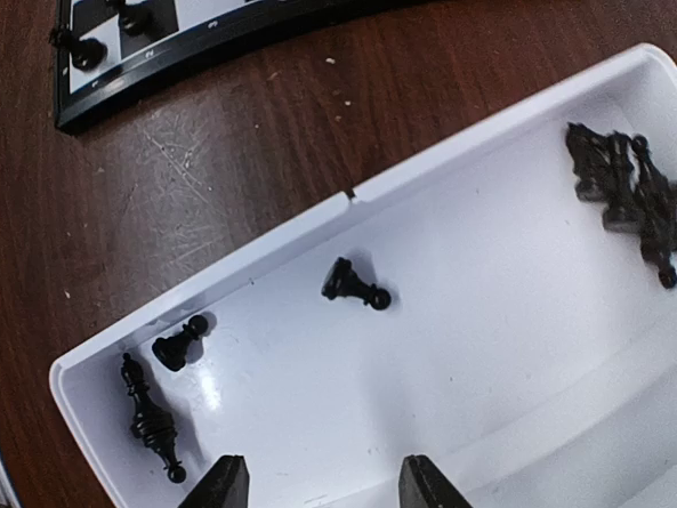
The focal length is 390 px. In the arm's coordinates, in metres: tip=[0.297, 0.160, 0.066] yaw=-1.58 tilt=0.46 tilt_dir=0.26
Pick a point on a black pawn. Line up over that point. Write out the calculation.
Black pawn: at (343, 283)
Going straight down, the gripper lands at: (341, 413)
Offset right in the picture ≈ 0.003 m
Offset up in the picture ≈ 0.051 m
Picture right, in the arm's axes = (cos(yaw), sin(yaw)) = (cos(-1.58), sin(-1.58)) = (-0.009, -1.000)
Picture up, in the arm's axes = (-sin(yaw), cos(yaw)) = (1.000, -0.009)
Move = offset right * picture right + offset up * picture up = 0.003 * (-0.009, -1.000) + 0.051 * (1.000, -0.009) = (0.051, -0.003) m
Target = tip + move = (0.297, 0.160) + (0.051, -0.003) = (0.348, 0.157) m
Length of the move = sqrt(0.051^2 + (-0.003)^2) = 0.051 m
Already lined up (within 0.02 m)? 0.051 >= 0.02, so no
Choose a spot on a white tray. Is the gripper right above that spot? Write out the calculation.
White tray: at (518, 361)
Going straight down, the gripper lands at: (341, 413)
Offset right in the picture ≈ 0.070 m
Offset up in the picture ≈ 0.019 m
Picture right, in the arm's axes = (cos(yaw), sin(yaw)) = (cos(-1.58), sin(-1.58)) = (-0.009, -1.000)
Picture up, in the arm's axes = (-sin(yaw), cos(yaw)) = (1.000, -0.009)
Move = offset right * picture right + offset up * picture up = 0.070 * (-0.009, -1.000) + 0.019 * (1.000, -0.009) = (0.018, -0.070) m
Target = tip + move = (0.297, 0.160) + (0.018, -0.070) = (0.315, 0.090) m
Length of the move = sqrt(0.018^2 + (-0.070)^2) = 0.072 m
Lined up (within 0.02 m)? 0.072 >= 0.02, so no
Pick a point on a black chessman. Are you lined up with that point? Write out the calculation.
Black chessman: at (153, 424)
Going straight down, the gripper lands at: (341, 413)
Offset right in the picture ≈ -0.075 m
Offset up in the picture ≈ -0.007 m
Picture right, in the arm's axes = (cos(yaw), sin(yaw)) = (cos(-1.58), sin(-1.58)) = (-0.009, -1.000)
Picture up, in the arm's axes = (-sin(yaw), cos(yaw)) = (1.000, -0.009)
Move = offset right * picture right + offset up * picture up = -0.075 * (-0.009, -1.000) + (-0.007) * (1.000, -0.009) = (-0.006, 0.075) m
Target = tip + move = (0.297, 0.160) + (-0.006, 0.075) = (0.291, 0.235) m
Length of the move = sqrt((-0.006)^2 + 0.075^2) = 0.075 m
Lined up (within 0.02 m)? 0.075 >= 0.02, so no
